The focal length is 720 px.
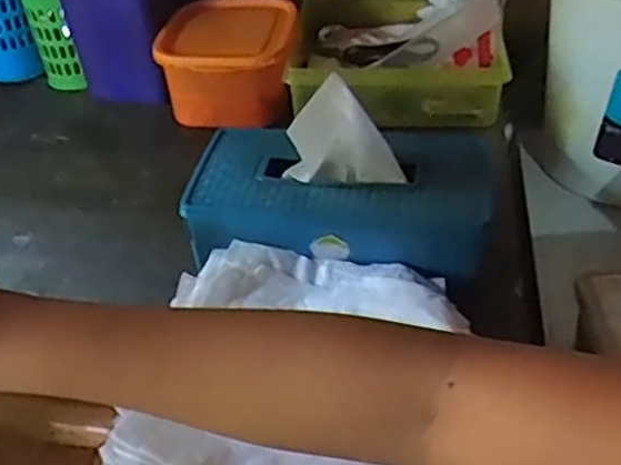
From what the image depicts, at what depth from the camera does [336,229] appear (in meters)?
0.555

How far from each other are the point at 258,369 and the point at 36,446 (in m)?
0.237

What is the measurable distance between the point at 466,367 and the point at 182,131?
1.925 feet

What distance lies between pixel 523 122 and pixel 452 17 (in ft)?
0.814

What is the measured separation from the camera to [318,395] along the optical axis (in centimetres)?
32.8

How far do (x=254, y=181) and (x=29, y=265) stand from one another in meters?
0.233

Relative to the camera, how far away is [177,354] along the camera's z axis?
1.095 feet

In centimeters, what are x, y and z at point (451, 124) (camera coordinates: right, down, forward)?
(15.3, -11.7, 79.0)

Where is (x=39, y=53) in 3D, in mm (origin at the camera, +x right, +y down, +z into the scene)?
(-340, -224, 909)

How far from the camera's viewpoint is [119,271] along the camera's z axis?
618mm

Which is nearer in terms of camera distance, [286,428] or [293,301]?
[286,428]

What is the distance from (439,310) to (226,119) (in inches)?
15.47

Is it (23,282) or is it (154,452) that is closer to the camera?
(154,452)

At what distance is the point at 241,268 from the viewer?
0.552 meters

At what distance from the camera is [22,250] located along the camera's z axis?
0.668m

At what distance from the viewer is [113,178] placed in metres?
0.759

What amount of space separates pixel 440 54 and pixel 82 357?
641mm

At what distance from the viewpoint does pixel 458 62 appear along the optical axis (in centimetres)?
85.2

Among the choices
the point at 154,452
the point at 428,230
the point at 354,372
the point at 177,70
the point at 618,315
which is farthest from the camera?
the point at 177,70

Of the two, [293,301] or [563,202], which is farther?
[563,202]

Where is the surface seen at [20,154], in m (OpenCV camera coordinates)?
(-0.314, -0.084, 0.781)

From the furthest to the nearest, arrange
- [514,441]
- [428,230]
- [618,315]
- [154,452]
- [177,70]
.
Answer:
[177,70] > [618,315] > [428,230] > [154,452] > [514,441]

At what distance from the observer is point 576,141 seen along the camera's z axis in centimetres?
81.2
